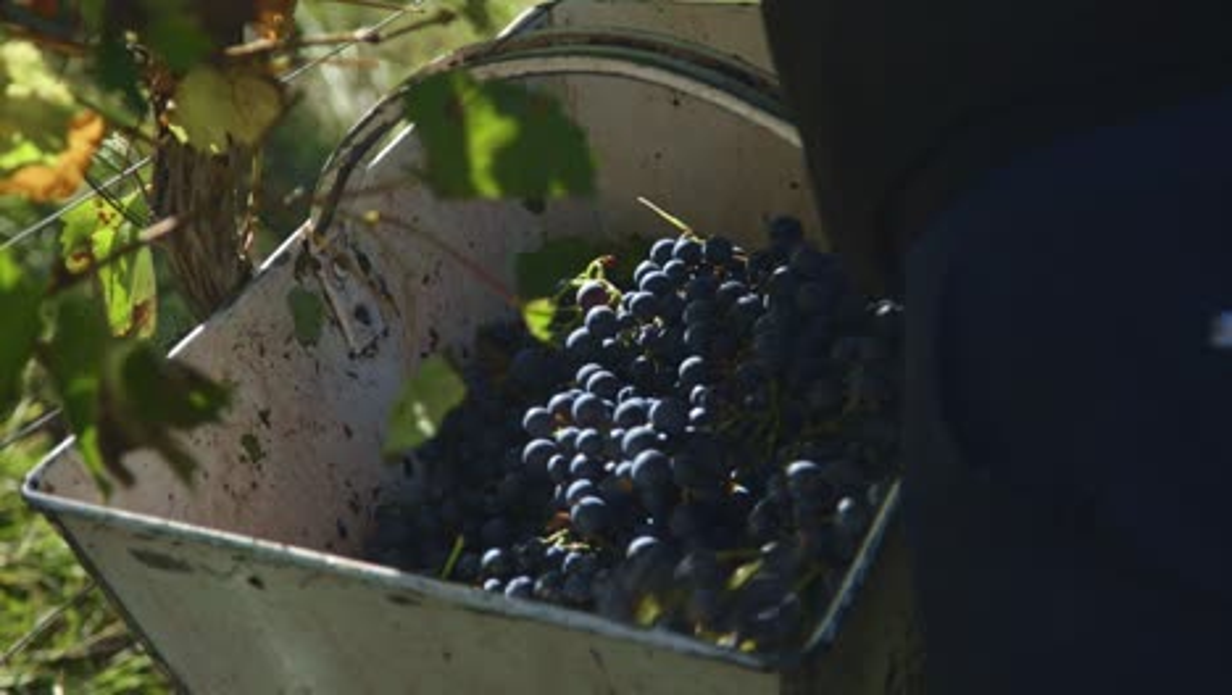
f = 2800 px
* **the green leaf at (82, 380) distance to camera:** 117.9 centimeters.
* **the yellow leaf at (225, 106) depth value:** 123.9 centimeters.
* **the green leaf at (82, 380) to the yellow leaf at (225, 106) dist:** 14.4 centimeters.
